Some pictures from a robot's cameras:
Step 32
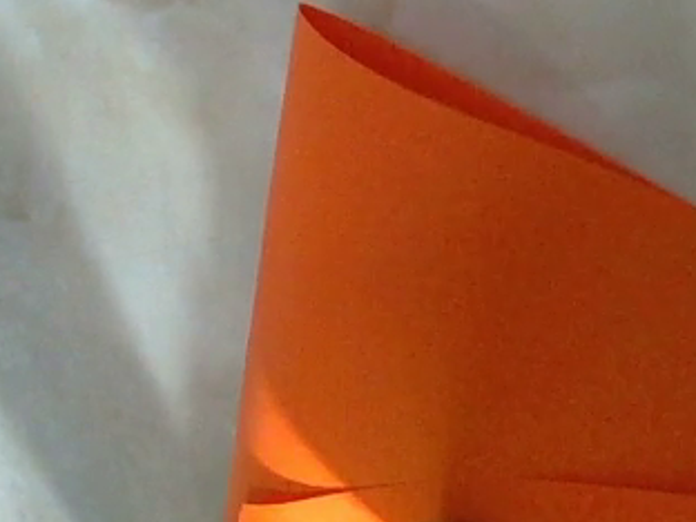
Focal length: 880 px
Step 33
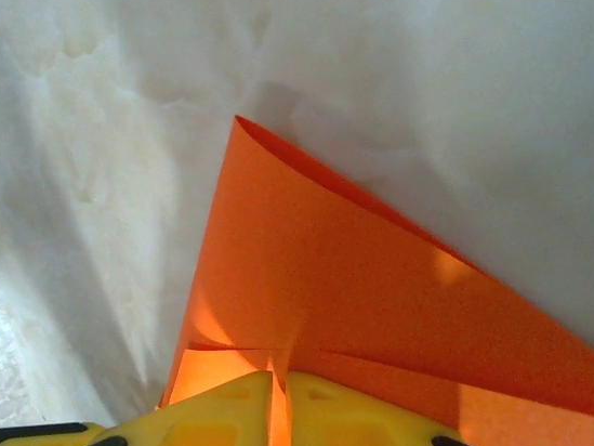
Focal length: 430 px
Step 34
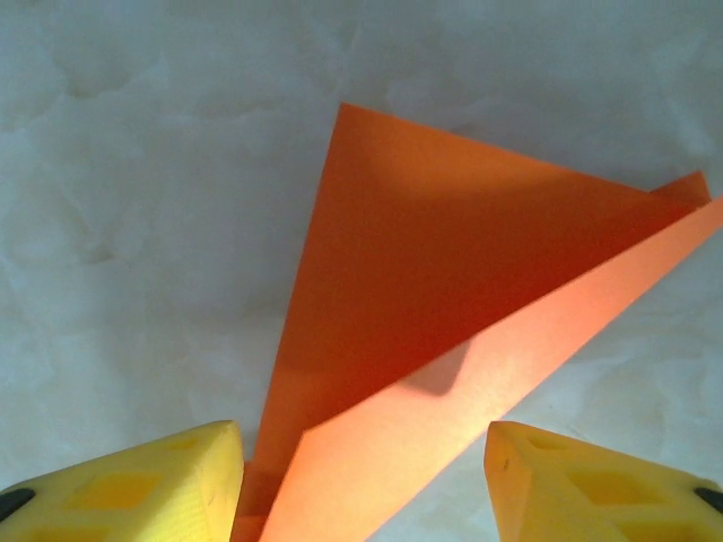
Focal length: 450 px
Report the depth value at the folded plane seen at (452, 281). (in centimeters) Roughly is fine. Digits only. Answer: 11
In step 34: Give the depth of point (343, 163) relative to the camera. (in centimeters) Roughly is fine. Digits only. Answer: 11
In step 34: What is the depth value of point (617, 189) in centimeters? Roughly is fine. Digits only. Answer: 10
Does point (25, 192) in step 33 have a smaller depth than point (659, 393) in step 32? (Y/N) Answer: N
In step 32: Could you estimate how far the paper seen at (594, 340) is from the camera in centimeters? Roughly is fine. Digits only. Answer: 7
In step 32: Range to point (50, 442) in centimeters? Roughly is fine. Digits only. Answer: 17
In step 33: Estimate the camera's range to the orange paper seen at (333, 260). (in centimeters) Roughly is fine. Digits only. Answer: 8
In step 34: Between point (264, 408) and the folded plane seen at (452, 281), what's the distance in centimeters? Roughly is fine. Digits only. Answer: 6
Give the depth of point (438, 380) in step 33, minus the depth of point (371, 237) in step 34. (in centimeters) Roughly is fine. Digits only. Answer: -4
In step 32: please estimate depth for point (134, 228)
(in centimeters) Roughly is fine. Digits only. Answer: 12
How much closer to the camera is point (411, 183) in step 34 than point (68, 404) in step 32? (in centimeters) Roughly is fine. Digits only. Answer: 5
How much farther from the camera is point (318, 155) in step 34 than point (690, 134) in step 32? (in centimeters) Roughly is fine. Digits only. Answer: 5
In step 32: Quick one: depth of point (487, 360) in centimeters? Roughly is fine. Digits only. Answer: 8
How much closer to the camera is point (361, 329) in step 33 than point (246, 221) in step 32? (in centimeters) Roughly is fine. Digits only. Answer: 3
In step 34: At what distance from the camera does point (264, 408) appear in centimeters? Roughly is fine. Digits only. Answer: 12
